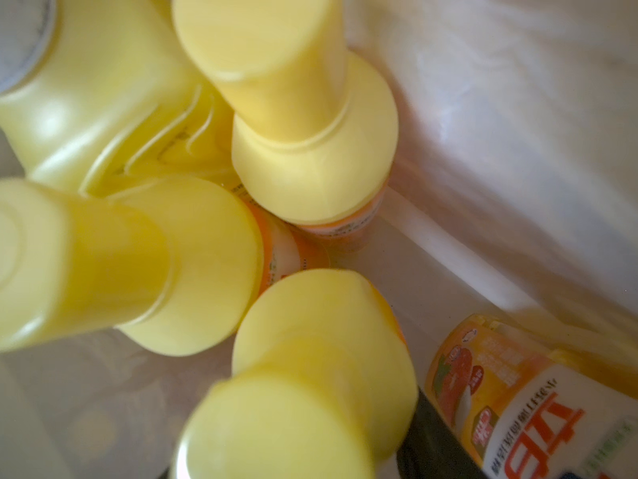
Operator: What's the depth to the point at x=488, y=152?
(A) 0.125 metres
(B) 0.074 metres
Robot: (B) 0.074 metres
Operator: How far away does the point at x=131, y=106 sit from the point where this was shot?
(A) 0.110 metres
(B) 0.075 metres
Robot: (B) 0.075 metres
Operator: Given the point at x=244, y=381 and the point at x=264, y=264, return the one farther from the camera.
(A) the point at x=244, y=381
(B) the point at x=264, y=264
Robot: (B) the point at x=264, y=264
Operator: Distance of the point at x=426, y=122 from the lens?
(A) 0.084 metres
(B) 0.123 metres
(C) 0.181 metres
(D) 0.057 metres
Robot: (A) 0.084 metres
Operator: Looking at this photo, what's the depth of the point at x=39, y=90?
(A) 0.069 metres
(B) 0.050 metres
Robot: (A) 0.069 metres
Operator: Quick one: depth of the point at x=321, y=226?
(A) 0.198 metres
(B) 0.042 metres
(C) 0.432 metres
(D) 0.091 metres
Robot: (D) 0.091 metres
